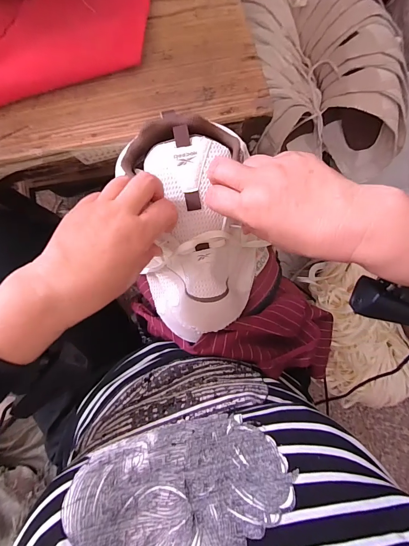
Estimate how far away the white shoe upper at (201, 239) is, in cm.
36.8
